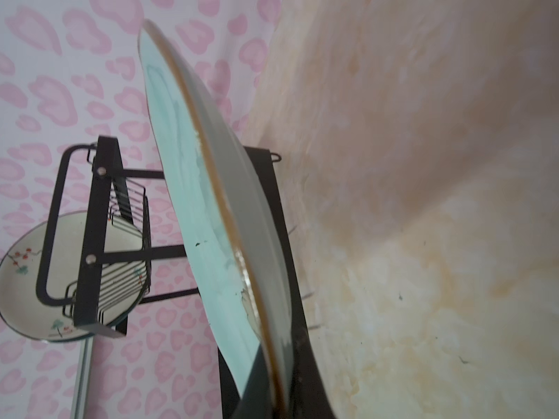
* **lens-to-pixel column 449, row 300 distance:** 16.0 centimetres
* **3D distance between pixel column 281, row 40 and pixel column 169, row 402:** 98.4 centimetres
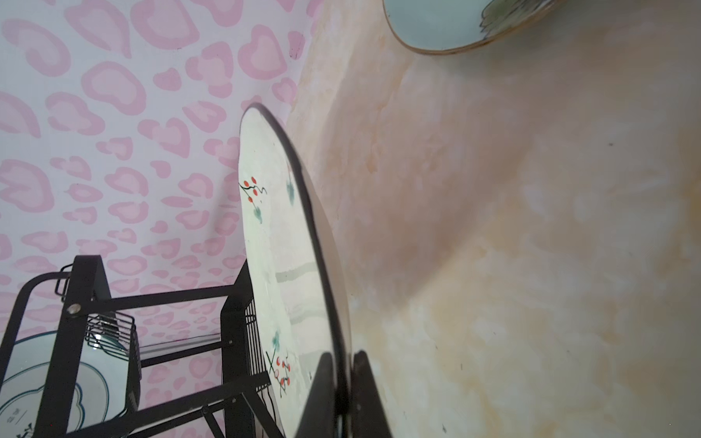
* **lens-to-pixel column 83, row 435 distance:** 18.7 centimetres
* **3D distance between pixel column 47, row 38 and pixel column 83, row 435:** 41.7 centimetres
